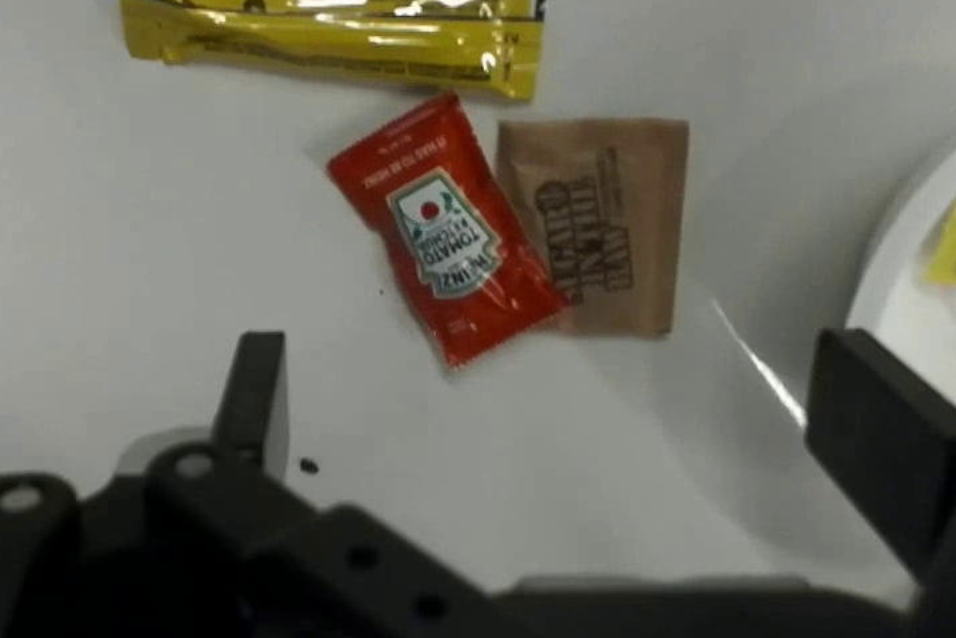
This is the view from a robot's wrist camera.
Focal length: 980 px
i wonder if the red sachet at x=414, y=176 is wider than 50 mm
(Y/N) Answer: N
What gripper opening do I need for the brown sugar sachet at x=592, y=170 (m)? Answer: About 0.043 m
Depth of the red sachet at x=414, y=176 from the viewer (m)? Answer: About 0.258 m
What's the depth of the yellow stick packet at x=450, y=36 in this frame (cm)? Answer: About 24.6 cm
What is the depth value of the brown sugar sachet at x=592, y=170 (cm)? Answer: About 26.2 cm
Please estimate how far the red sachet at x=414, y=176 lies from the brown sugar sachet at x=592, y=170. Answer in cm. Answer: About 4.8 cm
